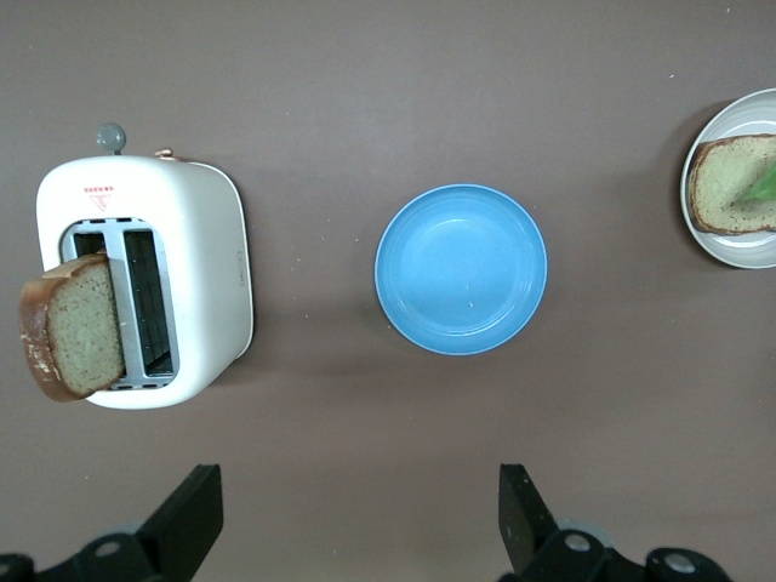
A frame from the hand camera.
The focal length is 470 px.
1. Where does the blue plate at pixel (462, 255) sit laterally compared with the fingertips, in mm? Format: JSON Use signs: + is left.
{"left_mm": -92}
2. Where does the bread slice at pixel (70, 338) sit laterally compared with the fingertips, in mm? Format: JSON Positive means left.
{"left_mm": 233}
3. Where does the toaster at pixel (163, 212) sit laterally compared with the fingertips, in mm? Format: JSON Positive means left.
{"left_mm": 180}
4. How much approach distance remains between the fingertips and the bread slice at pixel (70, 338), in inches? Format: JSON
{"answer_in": 7.5}
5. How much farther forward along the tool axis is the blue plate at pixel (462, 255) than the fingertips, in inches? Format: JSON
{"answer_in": 15.6}
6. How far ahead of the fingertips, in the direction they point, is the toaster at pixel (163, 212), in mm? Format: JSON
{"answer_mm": 234}
